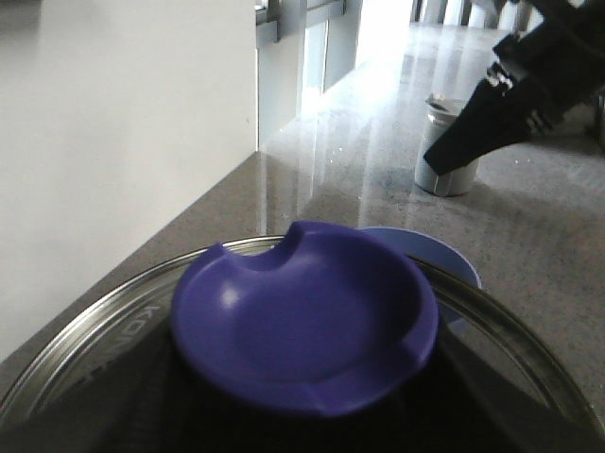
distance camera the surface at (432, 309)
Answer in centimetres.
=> 10.2 centimetres
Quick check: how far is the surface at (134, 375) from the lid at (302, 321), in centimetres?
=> 3.7 centimetres
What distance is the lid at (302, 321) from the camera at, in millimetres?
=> 107 millimetres
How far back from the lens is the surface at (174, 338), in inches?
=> 3.8 inches
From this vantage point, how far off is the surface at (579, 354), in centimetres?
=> 43.6 centimetres
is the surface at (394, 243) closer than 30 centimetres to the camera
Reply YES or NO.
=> NO
